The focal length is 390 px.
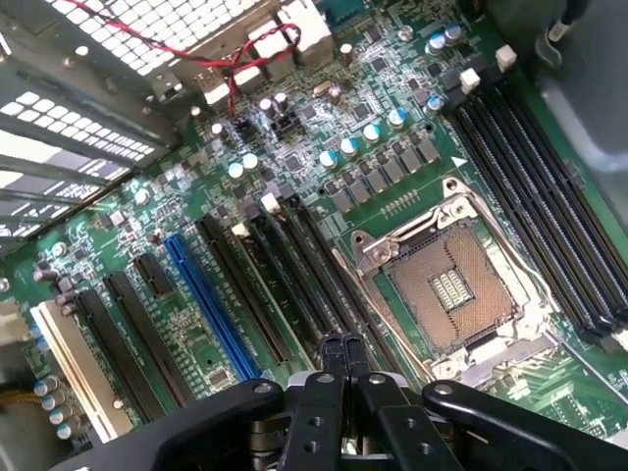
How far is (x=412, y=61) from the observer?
205mm

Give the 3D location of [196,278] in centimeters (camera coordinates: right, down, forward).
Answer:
(-6.2, 2.0, 20.5)

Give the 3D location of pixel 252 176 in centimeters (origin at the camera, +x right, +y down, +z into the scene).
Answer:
(-3.3, -3.5, 21.3)

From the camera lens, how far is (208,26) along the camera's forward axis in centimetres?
17.0

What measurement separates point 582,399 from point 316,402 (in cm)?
17.8

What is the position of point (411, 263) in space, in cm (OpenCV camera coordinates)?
(5.2, 1.2, 20.3)

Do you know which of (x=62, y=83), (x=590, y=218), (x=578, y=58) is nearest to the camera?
(x=62, y=83)

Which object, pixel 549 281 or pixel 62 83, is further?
pixel 549 281

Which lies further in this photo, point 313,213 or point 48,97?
point 313,213

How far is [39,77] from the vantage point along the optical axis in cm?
11.9

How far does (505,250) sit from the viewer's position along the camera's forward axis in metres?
0.201

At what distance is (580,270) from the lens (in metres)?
0.195

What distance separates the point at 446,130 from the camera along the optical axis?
0.204 meters

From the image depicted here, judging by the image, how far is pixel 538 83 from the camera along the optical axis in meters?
0.198

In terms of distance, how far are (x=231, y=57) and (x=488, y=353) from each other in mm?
202

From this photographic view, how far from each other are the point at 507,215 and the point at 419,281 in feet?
0.185

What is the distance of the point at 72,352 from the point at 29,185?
0.092 meters

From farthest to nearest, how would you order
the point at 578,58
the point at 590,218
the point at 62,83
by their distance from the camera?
1. the point at 590,218
2. the point at 578,58
3. the point at 62,83

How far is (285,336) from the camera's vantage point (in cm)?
21.2

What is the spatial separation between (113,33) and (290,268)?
12.9cm

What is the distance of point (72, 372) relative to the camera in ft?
0.676

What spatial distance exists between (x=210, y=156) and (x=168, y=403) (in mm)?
141

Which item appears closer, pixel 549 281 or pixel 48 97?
pixel 48 97
